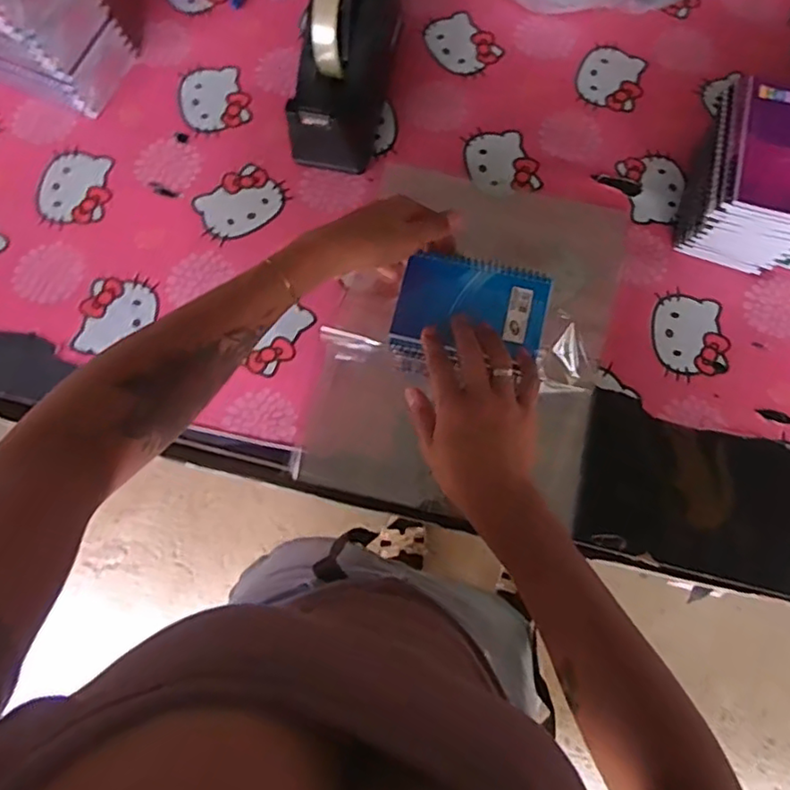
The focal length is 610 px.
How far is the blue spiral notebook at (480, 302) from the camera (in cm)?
54.4
